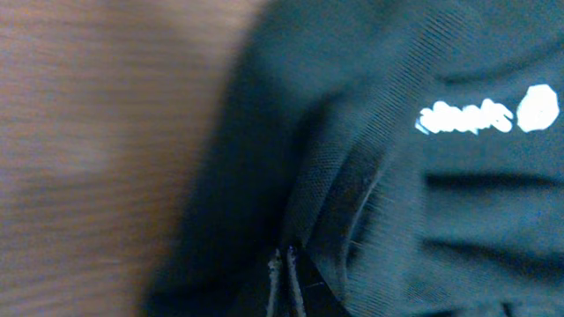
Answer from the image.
Operator: How far must the end effector travel sideways and vertically to aim directly at the black garment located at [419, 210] in cm? Positive means right and up.
Robot: [+5.7, +0.1]
Operator: Along the tool's pointing axis, how far past the tip is the black garment in cm?
Robot: 2.6
